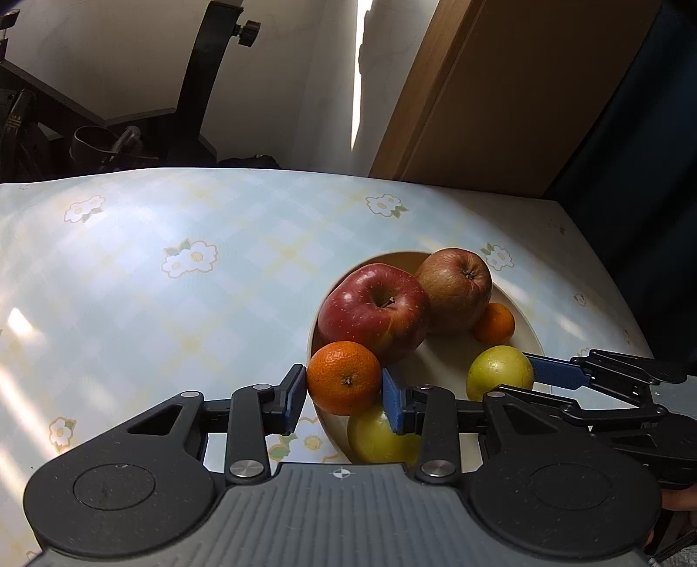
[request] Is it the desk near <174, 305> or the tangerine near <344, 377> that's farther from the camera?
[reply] The desk is further away.
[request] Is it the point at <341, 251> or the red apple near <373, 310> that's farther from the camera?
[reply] The point at <341, 251> is further away.
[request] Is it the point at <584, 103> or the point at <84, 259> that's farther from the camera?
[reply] The point at <584, 103> is further away.
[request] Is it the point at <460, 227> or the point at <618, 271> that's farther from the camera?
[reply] The point at <618, 271> is further away.
